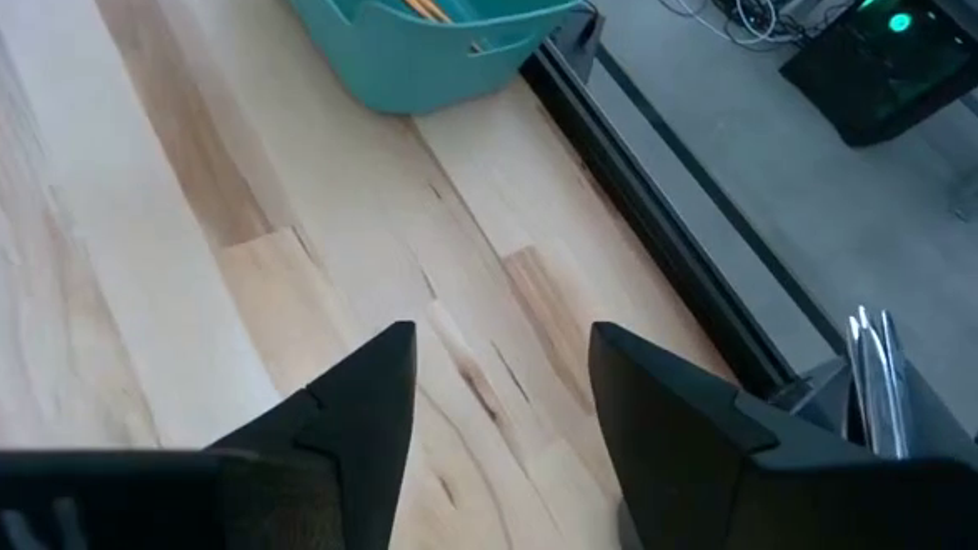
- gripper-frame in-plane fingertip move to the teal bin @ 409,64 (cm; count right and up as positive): (-3.5, 4.8)
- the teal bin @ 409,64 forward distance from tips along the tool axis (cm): 18.6
